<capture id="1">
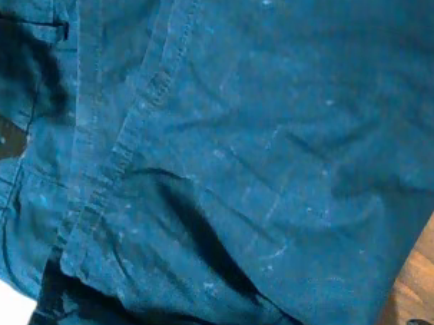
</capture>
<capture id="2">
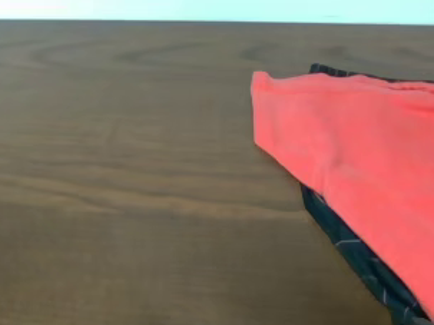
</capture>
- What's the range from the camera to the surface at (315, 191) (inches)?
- 13.4 in
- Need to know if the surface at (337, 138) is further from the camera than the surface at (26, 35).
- no
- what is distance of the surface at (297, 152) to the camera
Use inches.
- 14.9 in
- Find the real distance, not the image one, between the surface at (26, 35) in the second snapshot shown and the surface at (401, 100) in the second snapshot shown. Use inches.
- 17.0 in
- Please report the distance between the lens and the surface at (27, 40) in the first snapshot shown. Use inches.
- 12.1 in
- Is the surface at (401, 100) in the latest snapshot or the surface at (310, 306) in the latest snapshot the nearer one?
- the surface at (310, 306) in the latest snapshot
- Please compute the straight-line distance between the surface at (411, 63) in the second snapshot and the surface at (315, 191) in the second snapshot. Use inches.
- 9.8 in
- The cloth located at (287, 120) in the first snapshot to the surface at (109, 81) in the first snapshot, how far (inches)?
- 4.5 in
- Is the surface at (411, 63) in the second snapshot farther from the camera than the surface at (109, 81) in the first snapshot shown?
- yes
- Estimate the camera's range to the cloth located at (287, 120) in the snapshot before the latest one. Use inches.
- 11.0 in
